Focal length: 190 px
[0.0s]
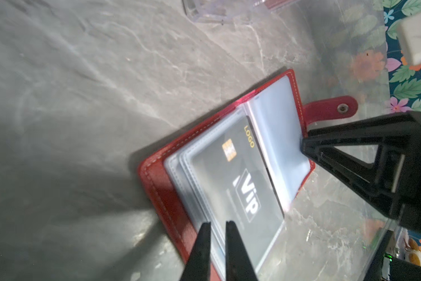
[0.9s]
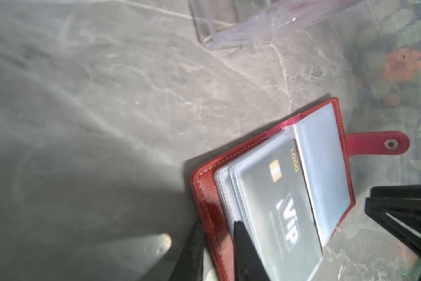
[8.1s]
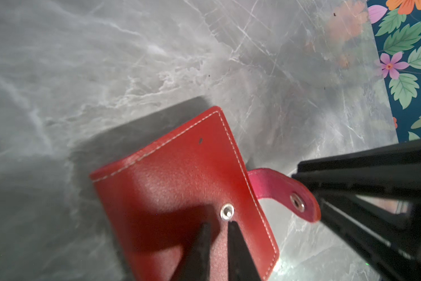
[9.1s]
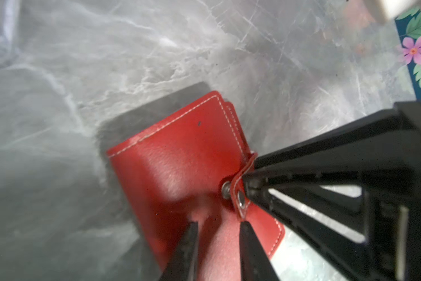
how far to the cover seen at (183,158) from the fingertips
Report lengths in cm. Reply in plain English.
4 cm.

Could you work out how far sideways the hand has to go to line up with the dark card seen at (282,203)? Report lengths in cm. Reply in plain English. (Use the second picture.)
Just about 4 cm to the right.

